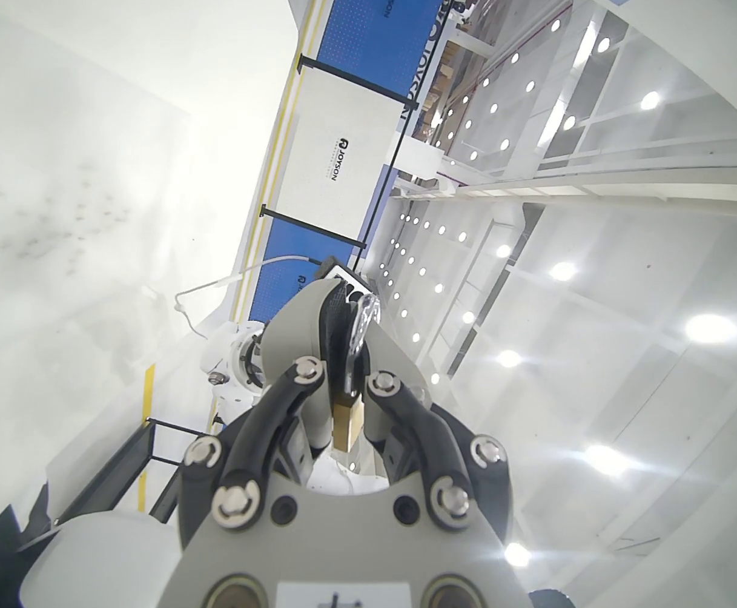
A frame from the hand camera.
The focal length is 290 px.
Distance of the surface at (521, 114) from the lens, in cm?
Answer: 666.3 cm
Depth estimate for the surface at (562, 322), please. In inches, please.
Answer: 215.3 in
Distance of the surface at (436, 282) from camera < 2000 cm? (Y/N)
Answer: Y
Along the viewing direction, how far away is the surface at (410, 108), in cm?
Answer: 284.8 cm
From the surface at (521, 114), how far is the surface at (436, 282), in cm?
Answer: 440.1 cm
